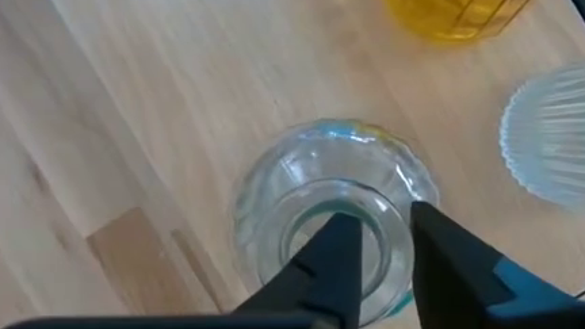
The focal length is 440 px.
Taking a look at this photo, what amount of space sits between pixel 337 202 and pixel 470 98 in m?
0.099

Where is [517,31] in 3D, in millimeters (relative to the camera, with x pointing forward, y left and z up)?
(177, -97, 57)

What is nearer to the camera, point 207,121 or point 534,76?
point 534,76

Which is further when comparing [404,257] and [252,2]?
[252,2]

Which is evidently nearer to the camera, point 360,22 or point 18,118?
point 360,22

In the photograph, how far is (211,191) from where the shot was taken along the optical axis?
20.3 centimetres

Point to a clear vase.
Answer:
(325,218)

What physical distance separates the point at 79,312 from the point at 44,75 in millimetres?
133

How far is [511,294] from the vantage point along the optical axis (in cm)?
5.9

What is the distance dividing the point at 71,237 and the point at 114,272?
3.1cm

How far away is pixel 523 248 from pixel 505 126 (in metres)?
0.056

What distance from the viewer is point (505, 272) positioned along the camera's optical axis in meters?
0.066

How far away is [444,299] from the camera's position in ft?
0.241

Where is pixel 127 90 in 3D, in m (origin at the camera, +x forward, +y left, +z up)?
(0.205, 0.073, 0.034)

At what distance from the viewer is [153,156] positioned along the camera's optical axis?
0.206m

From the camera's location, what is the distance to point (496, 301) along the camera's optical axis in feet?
0.191

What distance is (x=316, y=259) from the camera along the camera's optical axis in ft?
0.245

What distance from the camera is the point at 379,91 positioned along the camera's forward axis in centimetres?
18.9
